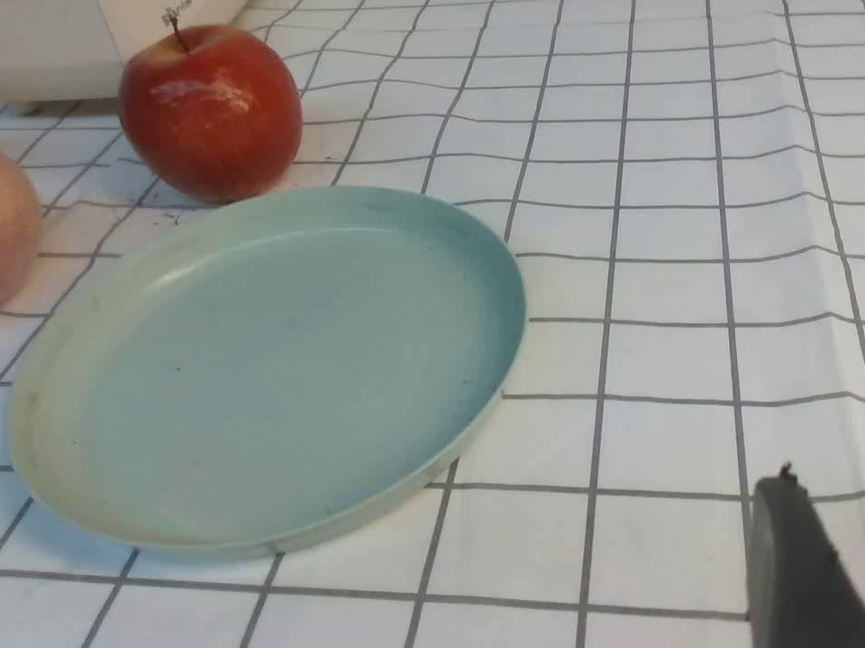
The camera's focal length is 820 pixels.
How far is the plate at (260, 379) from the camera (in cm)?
27.9
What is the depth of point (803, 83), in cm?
44.0
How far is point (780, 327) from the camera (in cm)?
30.9
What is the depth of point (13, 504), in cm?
27.7
